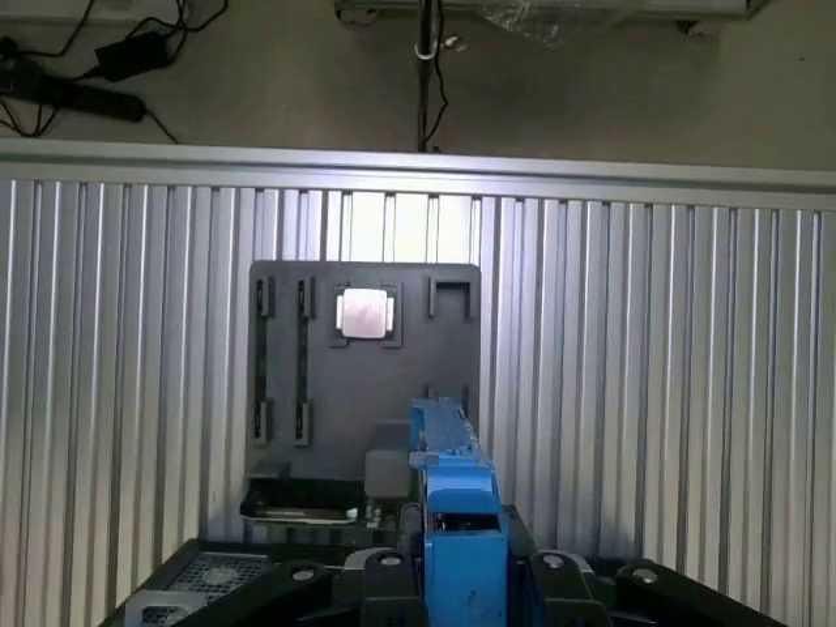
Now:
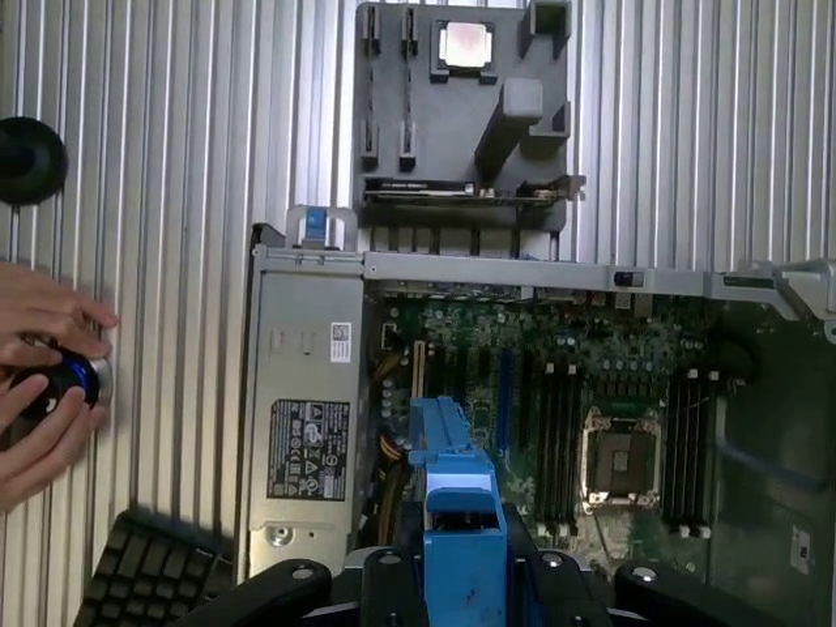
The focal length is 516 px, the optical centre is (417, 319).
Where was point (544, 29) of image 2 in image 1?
[452, 288]
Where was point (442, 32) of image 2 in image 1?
[338, 299]
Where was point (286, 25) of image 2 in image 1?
[175, 285]
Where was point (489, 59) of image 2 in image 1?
[390, 327]
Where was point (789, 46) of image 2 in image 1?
[726, 290]
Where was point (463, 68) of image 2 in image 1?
[362, 338]
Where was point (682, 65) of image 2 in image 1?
[608, 317]
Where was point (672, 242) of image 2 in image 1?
[596, 511]
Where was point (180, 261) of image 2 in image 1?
[65, 543]
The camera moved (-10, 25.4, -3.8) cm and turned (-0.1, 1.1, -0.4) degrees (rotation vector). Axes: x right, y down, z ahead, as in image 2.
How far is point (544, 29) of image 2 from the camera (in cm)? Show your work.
In image 1: (452, 288)
Lens distortion: small
Corrected for the turn = (452, 288) rotated by (0.1, -1.1, 0.4) degrees = (442, 287)
Parallax in y = 287 - 29 = 258 px
Pixels from centre = 287 - 319 = -32 px
Depth = (focal length · move down - pixels from centre · move ahead) / parallax = (516 · 25.4 - (-32) · (-3.8)) / 258 = (13106.4 - 121.6) / 258 = 12984.8 / 258 = 50.3 cm
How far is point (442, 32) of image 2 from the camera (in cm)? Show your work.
In image 1: (338, 299)
Lens distortion: small
Corrected for the turn = (338, 299) rotated by (0.1, -1.1, 0.4) degrees = (328, 297)
Parallax in y = 297 - 32 = 265 px
Pixels from centre = 297 - 319 = -22 px
Depth = (focal length · move down - pixels from centre · move ahead) / parallax = (516 · 25.4 - (-22) · (-3.8)) / 265 = (13106.4 - 83.6) / 265 = 13022.8 / 265 = 49.1 cm
